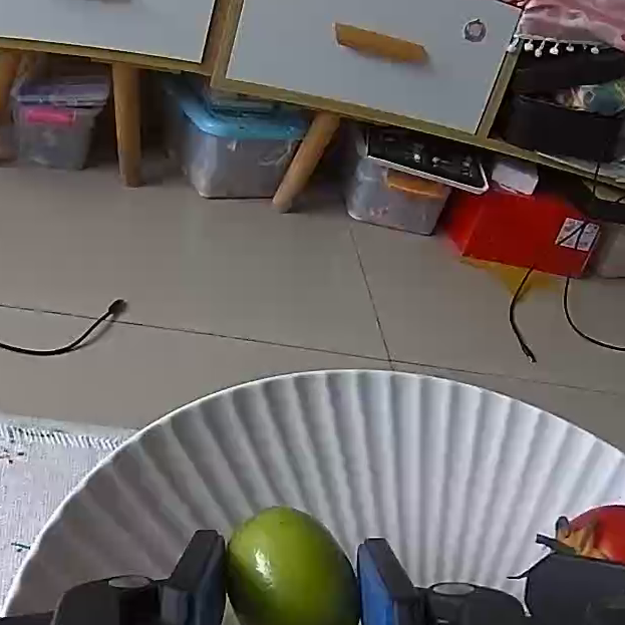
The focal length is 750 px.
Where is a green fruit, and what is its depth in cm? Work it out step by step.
Pixel: (292, 583)
Edges: (239, 620), (345, 557)
Size in pixels = √((345 - 239)² + (620 - 557)²) = 123 px
Physical size ≈ 2.3 cm
Distance = focal length · physical size / size in pixels = 750 · 2.3 / 123 = 14.0 cm
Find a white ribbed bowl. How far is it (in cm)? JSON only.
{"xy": [448, 471], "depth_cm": 21.2}
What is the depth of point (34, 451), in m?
0.215
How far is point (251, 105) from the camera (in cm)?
99.9
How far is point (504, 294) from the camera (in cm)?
105.5
